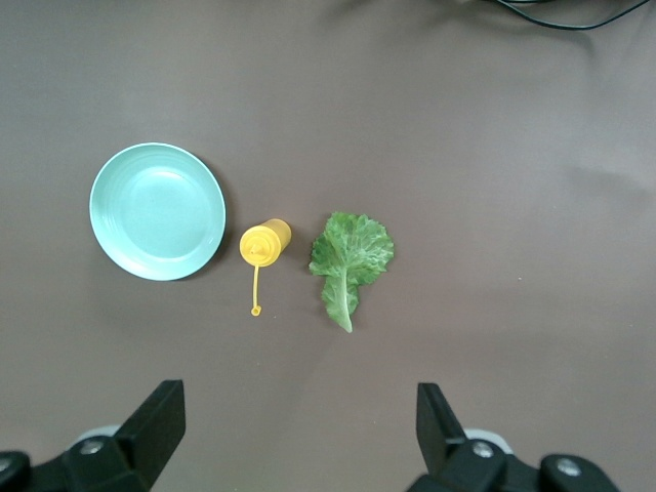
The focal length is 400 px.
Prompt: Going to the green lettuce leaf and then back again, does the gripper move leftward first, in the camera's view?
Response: no

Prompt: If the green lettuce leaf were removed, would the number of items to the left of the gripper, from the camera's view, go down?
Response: no

